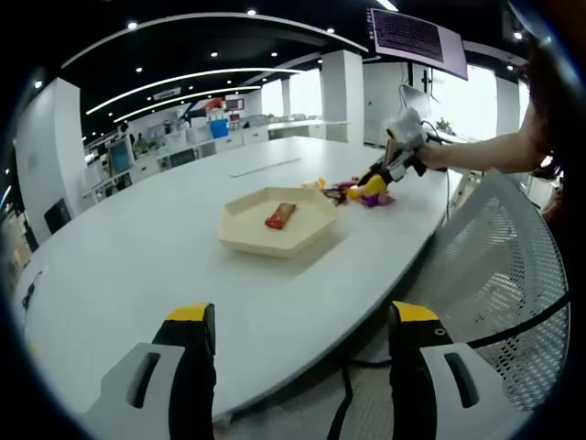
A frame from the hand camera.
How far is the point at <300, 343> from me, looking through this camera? ~163 millimeters.
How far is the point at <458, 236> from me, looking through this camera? ~228 millimeters.
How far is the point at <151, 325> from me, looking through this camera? ~162 millimeters.
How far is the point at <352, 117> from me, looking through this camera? ~3879 millimeters.
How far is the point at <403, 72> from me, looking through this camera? ~3061 millimeters.
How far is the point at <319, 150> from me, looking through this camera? ~888 millimeters.
